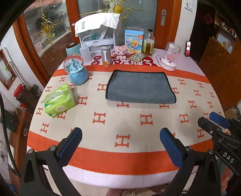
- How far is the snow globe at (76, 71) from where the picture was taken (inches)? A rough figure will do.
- 15 inches
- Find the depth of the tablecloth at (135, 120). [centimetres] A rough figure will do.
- 33 centimetres
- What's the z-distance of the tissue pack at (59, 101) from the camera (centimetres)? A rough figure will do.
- 31 centimetres
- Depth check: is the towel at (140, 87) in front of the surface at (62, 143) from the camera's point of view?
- no
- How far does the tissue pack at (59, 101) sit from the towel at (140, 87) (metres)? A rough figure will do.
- 0.34 metres
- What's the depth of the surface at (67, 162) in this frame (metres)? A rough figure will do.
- 0.07 metres
